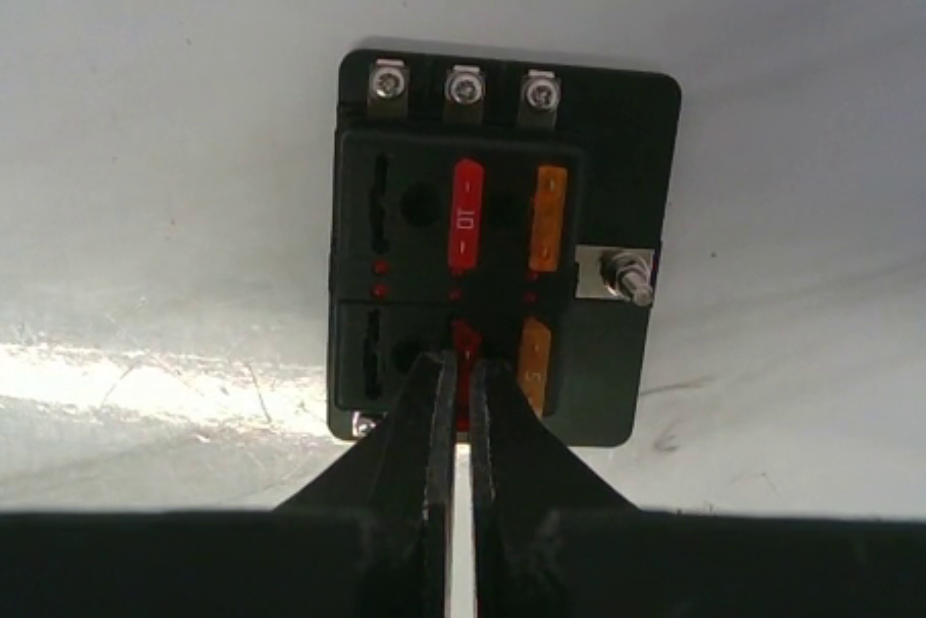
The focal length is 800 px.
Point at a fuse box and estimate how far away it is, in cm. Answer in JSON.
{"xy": [621, 147], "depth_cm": 17.0}
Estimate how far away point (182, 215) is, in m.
0.168
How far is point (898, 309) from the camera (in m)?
0.191
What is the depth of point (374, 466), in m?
0.091
